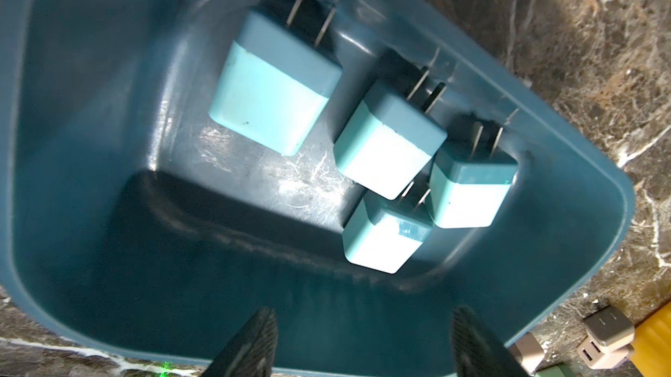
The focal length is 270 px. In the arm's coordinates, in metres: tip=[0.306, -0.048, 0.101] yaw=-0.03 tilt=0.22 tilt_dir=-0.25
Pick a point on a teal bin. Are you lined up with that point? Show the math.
Teal bin: pixel (160, 227)
Where the gripper would land: (332, 185)
Offset right in the image: about -0.095 m
Offset up in the image: about -0.008 m
Image right, in the arm's axes = (cos(yaw), sin(yaw)) = (cos(-0.03), sin(-0.03)) = (1.000, -0.030)
Image up, in the arm's axes = (-sin(yaw), cos(yaw)) = (0.030, 1.000)
Move = offset right * image right + offset up * image up = -0.095 * (1.000, -0.030) + (-0.008) * (0.030, 1.000) = (-0.095, -0.005) m
New position = tip + move = (0.306, -0.048) + (-0.095, -0.005) = (0.211, -0.053) m
Length of the move = sqrt((-0.095)^2 + (-0.005)^2) = 0.095 m
Lined up (within 0.02 m)? 0.095 >= 0.02, so no
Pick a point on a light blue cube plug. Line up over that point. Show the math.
Light blue cube plug: pixel (278, 81)
Where the gripper would land: (332, 185)
Offset right in the image: about -0.021 m
Offset up in the image: about 0.066 m
Image right, in the arm's axes = (cos(yaw), sin(yaw)) = (cos(-0.03), sin(-0.03)) = (1.000, -0.030)
Image up, in the arm's axes = (-sin(yaw), cos(yaw)) = (0.030, 1.000)
Move = offset right * image right + offset up * image up = -0.021 * (1.000, -0.030) + 0.066 * (0.030, 1.000) = (-0.019, 0.067) m
New position = tip + move = (0.306, -0.048) + (-0.019, 0.067) = (0.287, 0.019) m
Length of the move = sqrt((-0.019)^2 + 0.067^2) = 0.070 m
Lined up already (within 0.02 m)? 0.070 >= 0.02, so no
